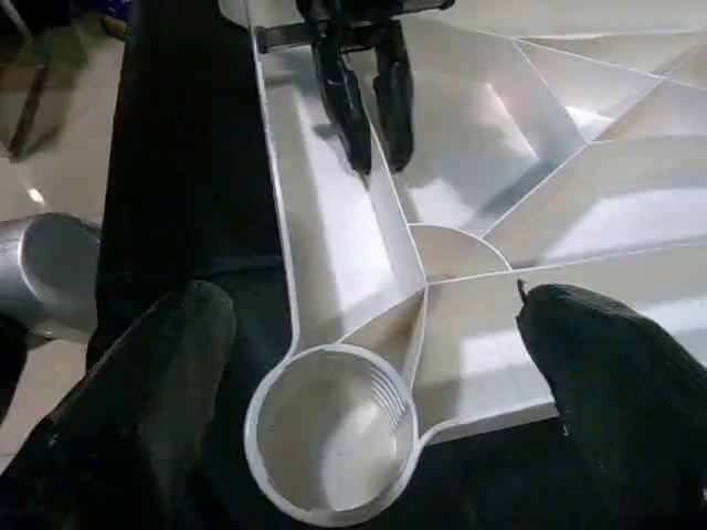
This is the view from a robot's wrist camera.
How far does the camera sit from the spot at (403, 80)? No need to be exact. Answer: 0.26m
